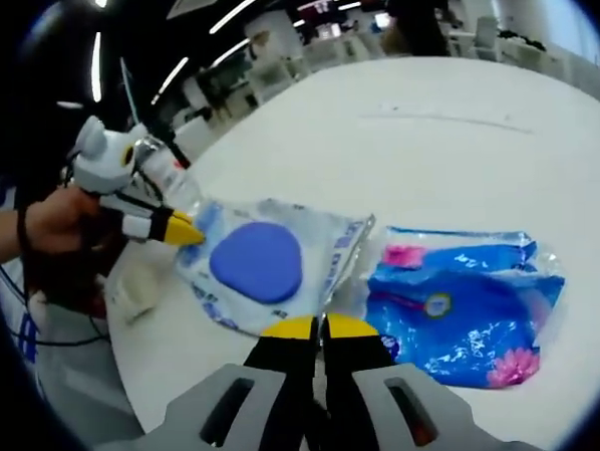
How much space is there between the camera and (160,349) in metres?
0.176

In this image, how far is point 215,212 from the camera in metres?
0.242

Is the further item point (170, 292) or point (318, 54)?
point (318, 54)

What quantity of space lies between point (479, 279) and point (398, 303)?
0.163ft

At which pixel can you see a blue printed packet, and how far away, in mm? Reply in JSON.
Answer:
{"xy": [464, 305], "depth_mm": 87}

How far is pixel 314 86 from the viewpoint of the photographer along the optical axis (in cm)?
59.7

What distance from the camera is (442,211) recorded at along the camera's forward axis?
5.88 inches

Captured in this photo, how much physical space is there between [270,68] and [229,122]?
1830 millimetres

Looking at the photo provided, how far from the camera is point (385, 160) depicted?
21.9 cm

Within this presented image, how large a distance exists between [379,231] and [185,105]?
193.88 inches

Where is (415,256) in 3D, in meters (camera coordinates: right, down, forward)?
(0.073, 0.020, 0.119)

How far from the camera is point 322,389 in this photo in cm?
10.6

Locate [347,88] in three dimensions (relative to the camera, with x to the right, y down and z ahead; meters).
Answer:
(0.117, -0.348, 0.453)

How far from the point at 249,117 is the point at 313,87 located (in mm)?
234

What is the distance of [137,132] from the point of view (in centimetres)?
22.3

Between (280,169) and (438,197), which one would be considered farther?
(280,169)

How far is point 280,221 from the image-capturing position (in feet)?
0.661

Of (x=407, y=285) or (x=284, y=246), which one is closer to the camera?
(x=407, y=285)
